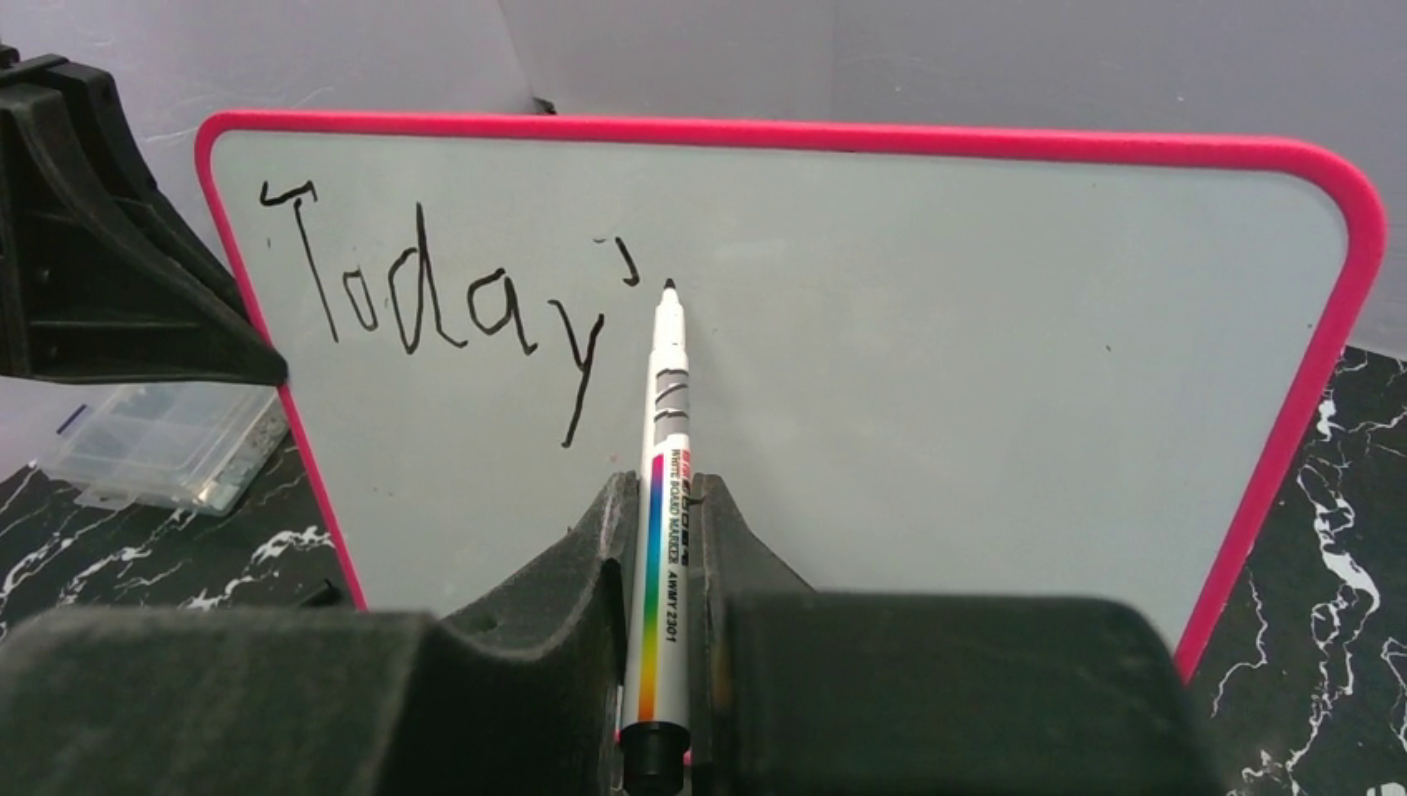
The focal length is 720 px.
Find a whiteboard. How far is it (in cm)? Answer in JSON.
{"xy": [1022, 319], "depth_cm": 17.9}
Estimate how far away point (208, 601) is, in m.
0.45
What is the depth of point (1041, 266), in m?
0.17
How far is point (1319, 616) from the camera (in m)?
0.35
